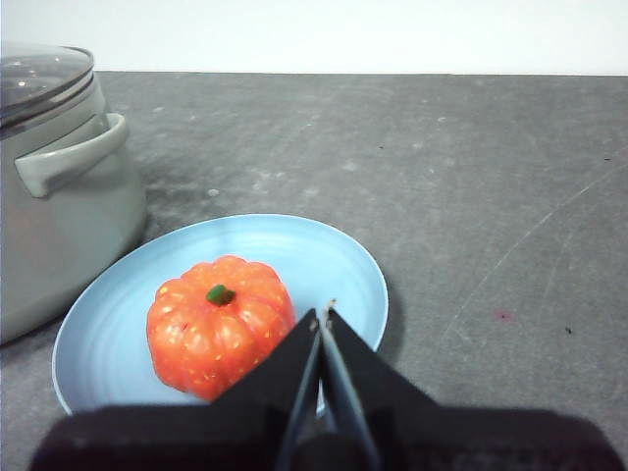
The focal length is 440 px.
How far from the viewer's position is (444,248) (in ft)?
1.124

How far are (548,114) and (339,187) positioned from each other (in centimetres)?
29.4

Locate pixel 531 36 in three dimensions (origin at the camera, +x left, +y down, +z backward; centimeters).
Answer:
(-30.5, -28.8, -64.8)

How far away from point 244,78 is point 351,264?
576 millimetres

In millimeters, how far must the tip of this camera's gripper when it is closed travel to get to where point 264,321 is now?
95

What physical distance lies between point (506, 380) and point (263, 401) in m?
0.207

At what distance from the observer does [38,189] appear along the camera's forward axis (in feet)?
0.828

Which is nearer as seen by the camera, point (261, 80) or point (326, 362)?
point (326, 362)

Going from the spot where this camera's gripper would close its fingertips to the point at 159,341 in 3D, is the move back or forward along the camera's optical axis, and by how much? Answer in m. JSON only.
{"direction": "forward", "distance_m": 0.086}

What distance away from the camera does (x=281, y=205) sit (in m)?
0.417

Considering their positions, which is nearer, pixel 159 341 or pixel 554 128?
pixel 159 341

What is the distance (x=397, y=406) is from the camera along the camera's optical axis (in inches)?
3.08

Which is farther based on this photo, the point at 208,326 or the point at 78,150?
the point at 78,150

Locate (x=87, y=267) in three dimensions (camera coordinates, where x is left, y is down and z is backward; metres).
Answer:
(0.156, 0.022, -0.296)

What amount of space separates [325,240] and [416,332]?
97 millimetres

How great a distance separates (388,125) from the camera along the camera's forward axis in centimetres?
55.4

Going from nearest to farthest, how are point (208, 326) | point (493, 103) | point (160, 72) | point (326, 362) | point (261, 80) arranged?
1. point (326, 362)
2. point (208, 326)
3. point (493, 103)
4. point (261, 80)
5. point (160, 72)

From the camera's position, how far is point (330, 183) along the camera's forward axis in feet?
1.446

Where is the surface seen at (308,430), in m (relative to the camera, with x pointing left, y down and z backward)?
(0.003, 0.047, -0.106)

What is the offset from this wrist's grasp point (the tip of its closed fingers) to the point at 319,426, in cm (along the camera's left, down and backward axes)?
(0.1, 4.9, -3.8)

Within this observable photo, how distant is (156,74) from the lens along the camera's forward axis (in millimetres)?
859

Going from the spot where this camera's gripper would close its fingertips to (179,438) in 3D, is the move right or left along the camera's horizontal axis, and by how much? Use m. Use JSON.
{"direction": "left", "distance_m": 0.017}

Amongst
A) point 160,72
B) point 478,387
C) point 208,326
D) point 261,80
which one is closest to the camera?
point 208,326

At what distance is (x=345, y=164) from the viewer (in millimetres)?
475

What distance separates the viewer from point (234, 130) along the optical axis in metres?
0.584

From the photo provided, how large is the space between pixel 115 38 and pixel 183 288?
814 mm

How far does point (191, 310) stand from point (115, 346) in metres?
0.086
